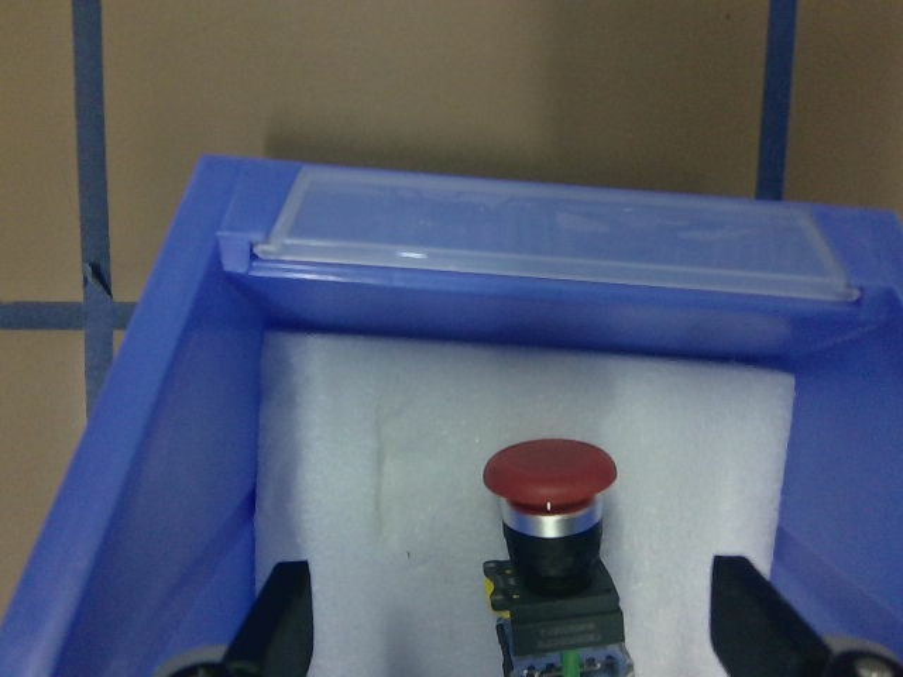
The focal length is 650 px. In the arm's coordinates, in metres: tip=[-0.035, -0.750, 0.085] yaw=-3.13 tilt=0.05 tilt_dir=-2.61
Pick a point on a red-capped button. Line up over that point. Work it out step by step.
Red-capped button: at (546, 476)
Where the gripper would land: (487, 503)
Gap right in the picture ≈ 0.014 m
Gap up in the picture ≈ 0.019 m
Picture right, in the arm's axes = (cos(yaw), sin(yaw)) = (cos(-3.13), sin(-3.13)) = (-1.000, -0.012)
Picture up, in the arm's axes = (-sin(yaw), cos(yaw)) = (0.012, -1.000)
Move = gap right * picture right + gap up * picture up = 0.014 * (-1.000, -0.012) + 0.019 * (0.012, -1.000) = (-0.014, -0.019) m
Goal = tip + move = (-0.035, -0.750) + (-0.014, -0.019) = (-0.049, -0.769) m
Distance to move = sqrt((-0.014)^2 + (-0.019)^2) = 0.024 m
Lined up to begin with (within 0.02 m)? 0.024 >= 0.02, so no
